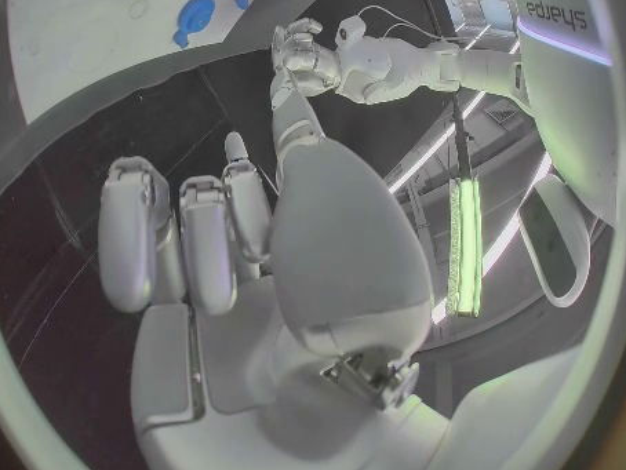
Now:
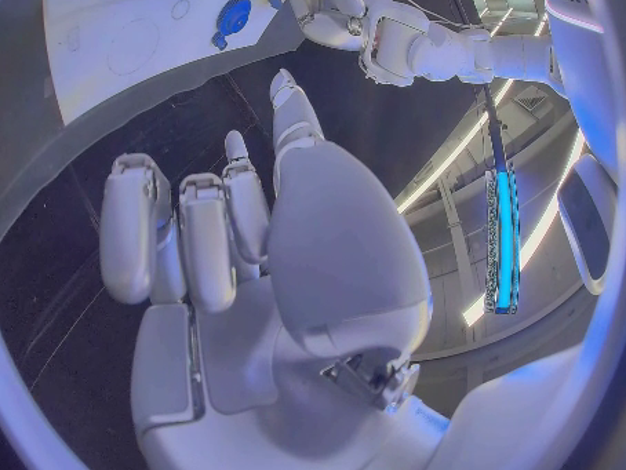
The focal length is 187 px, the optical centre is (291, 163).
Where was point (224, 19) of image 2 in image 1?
[185, 18]
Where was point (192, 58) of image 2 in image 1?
[153, 56]
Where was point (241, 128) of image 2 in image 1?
[209, 124]
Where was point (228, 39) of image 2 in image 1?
[190, 37]
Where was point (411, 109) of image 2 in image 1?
[381, 114]
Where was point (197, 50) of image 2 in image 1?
[158, 47]
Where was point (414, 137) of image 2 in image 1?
[382, 140]
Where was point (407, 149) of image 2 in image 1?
[375, 152]
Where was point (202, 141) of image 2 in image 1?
[168, 136]
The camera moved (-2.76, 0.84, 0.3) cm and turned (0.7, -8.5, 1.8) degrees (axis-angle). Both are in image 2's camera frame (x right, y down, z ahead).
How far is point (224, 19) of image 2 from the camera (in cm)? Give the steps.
Same point in image 1: (185, 18)
Lens distortion: too large to triangulate
Depth by eye ≈ 22.8 cm
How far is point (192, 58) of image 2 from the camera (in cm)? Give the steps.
Same point in image 1: (153, 56)
Lens distortion: too large to triangulate
Depth by eye ≈ 25.7 cm
